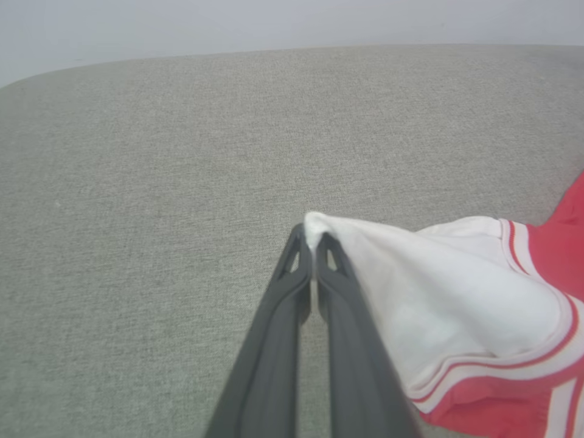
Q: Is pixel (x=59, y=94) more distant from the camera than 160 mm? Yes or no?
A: yes
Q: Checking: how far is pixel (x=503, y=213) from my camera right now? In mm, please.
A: 193 mm
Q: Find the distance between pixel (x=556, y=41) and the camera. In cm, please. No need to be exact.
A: 54 cm
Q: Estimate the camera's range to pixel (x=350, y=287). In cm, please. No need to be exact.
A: 7 cm
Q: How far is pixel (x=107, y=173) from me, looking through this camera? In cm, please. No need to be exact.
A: 24 cm
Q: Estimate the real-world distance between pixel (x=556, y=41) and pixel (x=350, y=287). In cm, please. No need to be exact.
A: 83 cm
